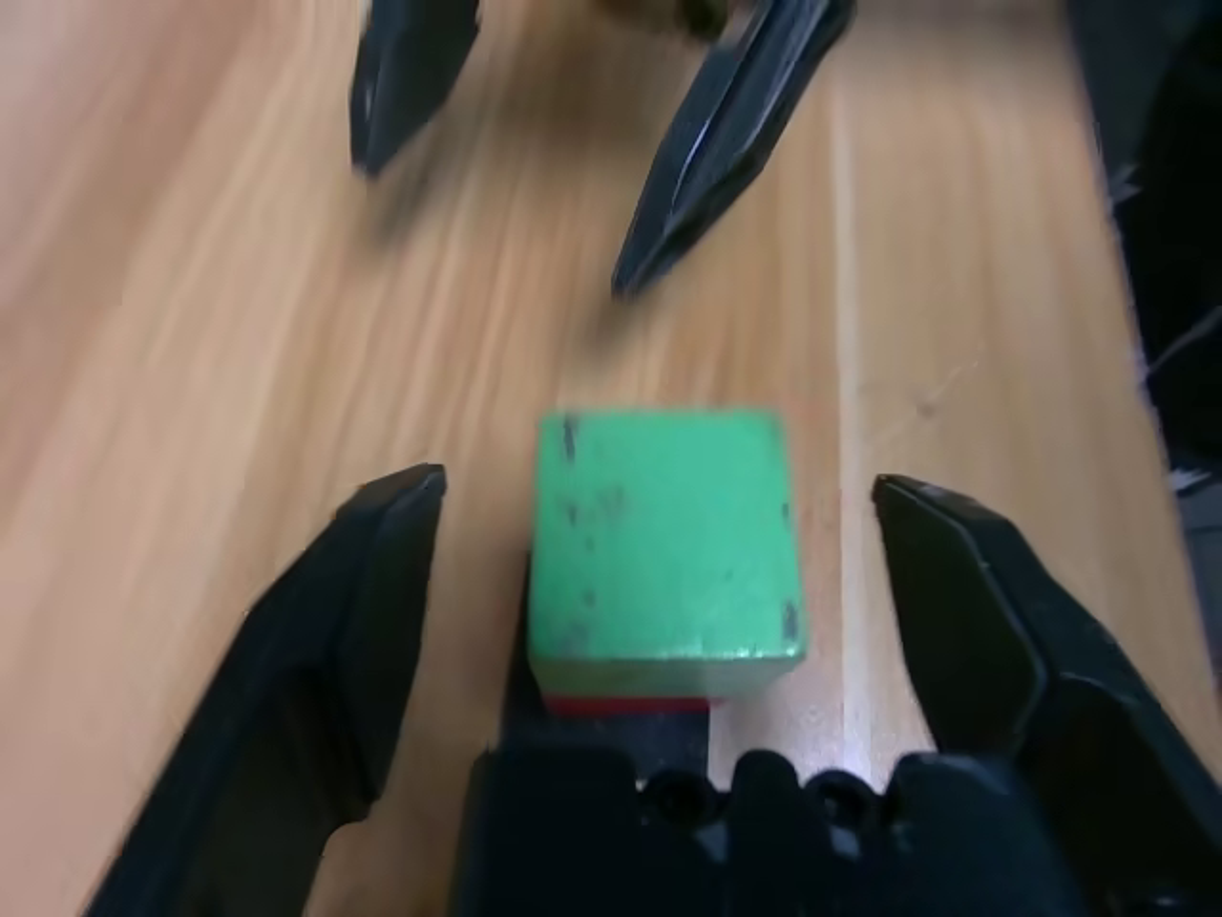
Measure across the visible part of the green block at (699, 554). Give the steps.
Actual size: about 4.1 cm
Opposite edges: (531, 554), (797, 554)
Apparent size = 797 - 531 = 266 px
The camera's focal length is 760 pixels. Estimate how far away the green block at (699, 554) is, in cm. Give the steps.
Depth = focal length * actual size / apparent size = 760 * 4.1 / 266 = 11.7 cm
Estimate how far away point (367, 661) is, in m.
0.084
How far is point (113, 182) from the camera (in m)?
0.260
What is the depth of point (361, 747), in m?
0.082
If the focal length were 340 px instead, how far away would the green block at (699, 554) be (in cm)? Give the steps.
Depth = focal length * actual size / apparent size = 340 * 4.1 / 266 = 5.2 cm
